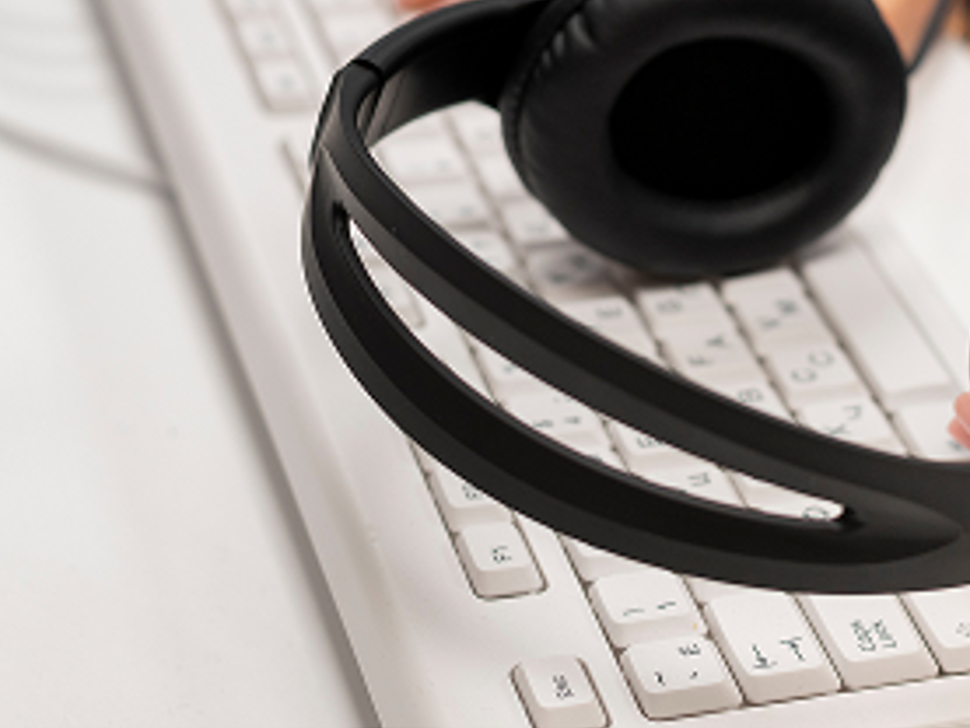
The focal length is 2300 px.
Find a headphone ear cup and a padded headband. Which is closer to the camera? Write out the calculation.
Headphone ear cup: pixel (705, 103), depth ≈ 46.6 cm
Padded headband: pixel (628, 386), depth ≈ 36.6 cm
Depths: 36.6 < 46.6
Closer: padded headband
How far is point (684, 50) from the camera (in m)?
0.456
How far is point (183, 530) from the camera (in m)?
0.440
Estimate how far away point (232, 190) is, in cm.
48.9
